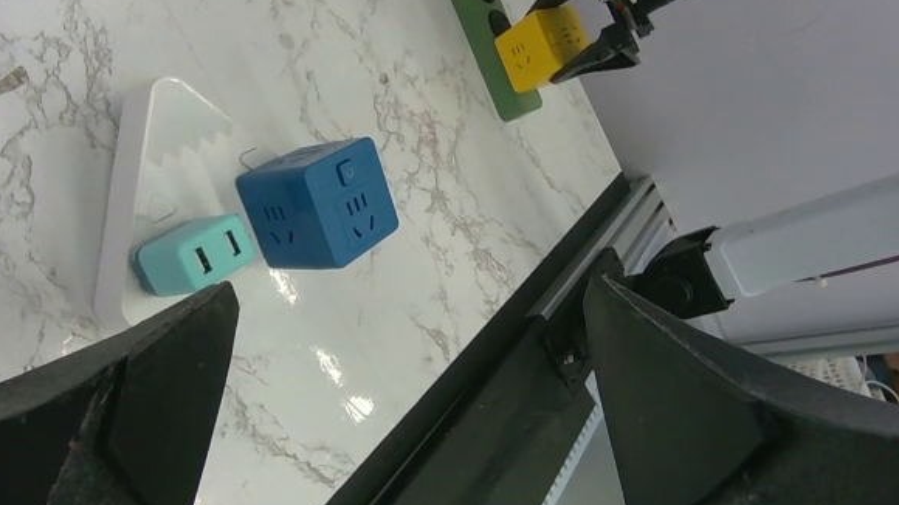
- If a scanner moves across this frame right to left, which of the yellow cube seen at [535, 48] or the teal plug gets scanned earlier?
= the yellow cube
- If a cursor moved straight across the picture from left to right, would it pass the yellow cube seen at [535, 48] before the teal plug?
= no
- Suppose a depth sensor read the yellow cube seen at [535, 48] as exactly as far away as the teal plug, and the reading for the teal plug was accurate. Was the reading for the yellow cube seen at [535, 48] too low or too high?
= too low
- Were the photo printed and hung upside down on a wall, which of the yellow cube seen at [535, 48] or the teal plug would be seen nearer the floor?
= the yellow cube
